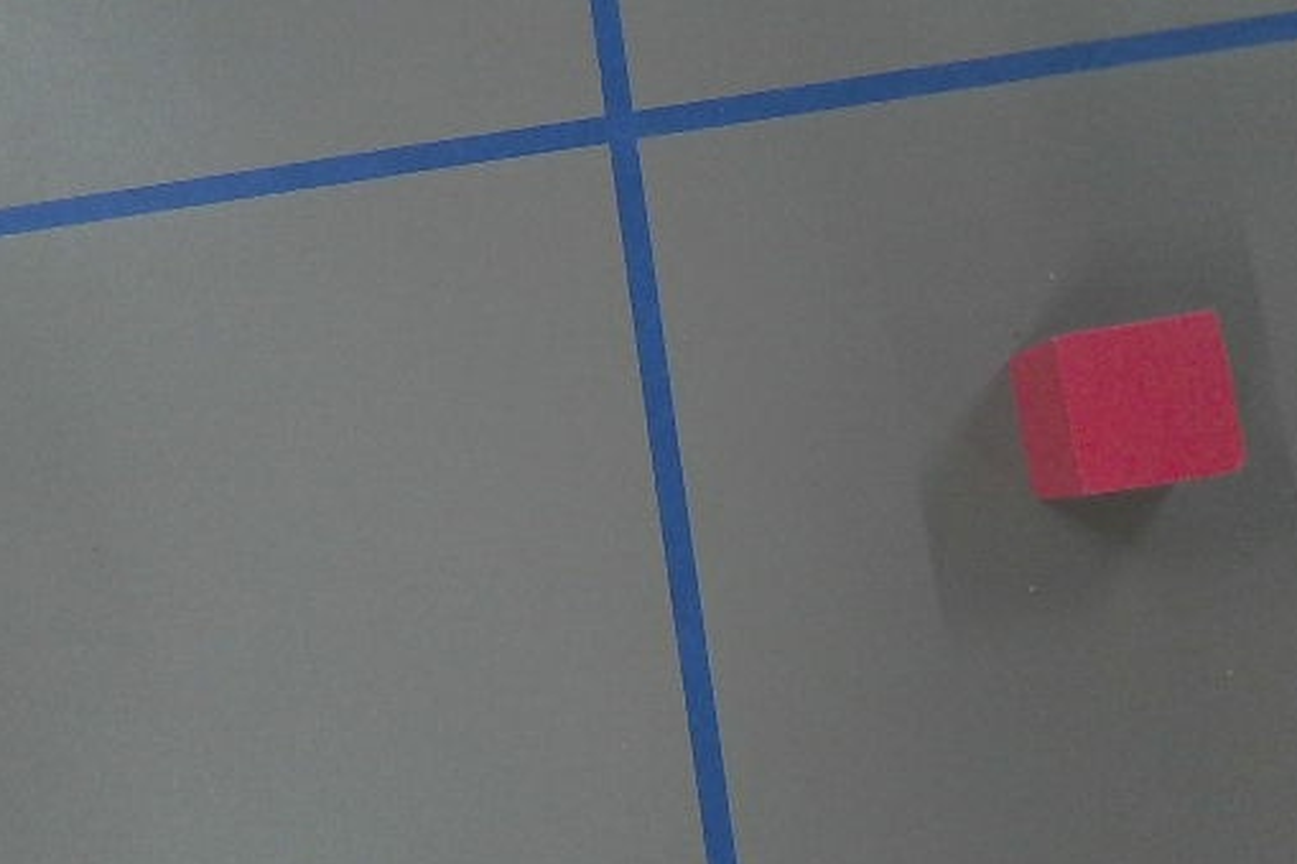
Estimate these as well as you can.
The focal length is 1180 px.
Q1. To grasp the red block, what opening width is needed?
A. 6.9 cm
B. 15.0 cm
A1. A.

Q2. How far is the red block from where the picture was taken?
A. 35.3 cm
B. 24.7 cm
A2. A.

